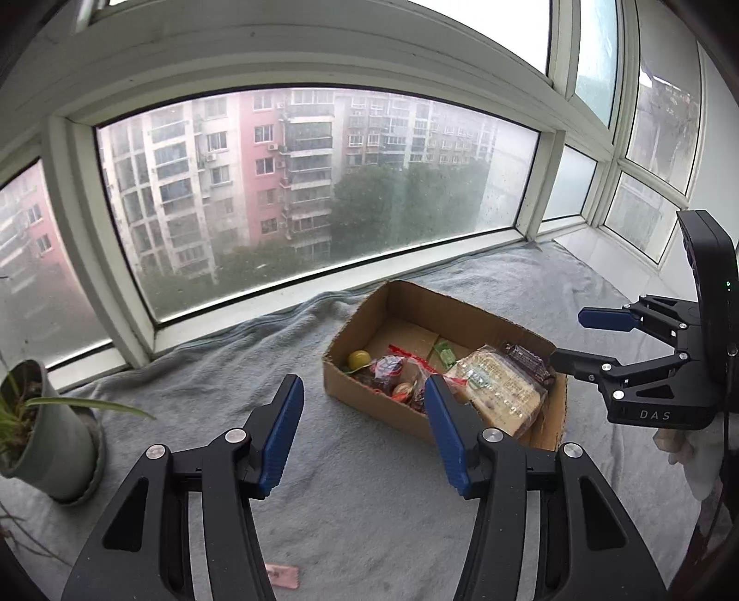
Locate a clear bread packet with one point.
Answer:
(497, 386)

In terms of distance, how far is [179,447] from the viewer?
0.228 meters

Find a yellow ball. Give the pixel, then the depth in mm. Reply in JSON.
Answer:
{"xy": [359, 357], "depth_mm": 309}

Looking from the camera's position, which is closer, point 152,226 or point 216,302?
point 152,226

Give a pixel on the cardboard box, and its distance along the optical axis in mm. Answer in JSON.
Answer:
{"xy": [462, 319], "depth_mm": 355}

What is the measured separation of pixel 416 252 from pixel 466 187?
169 millimetres

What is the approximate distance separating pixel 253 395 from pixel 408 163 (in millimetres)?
391

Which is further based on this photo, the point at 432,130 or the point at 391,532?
the point at 432,130

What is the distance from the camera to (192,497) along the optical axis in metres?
0.191

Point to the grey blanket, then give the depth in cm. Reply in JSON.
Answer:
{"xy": [370, 486], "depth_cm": 22.9}

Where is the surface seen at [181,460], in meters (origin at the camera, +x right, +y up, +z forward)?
(-0.055, -0.046, 0.064)

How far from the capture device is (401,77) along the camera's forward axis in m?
0.254

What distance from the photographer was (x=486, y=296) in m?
0.463

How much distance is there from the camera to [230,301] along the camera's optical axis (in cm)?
37.1

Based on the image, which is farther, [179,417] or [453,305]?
[453,305]

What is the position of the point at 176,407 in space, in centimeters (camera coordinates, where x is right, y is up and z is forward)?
(-21.8, -11.6, 26.3)

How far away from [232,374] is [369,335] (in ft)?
0.585

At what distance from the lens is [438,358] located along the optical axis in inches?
13.76

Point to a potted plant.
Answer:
[42,430]

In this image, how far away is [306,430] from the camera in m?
0.269

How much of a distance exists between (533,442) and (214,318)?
1.411ft

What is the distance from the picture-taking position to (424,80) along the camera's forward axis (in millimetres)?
264
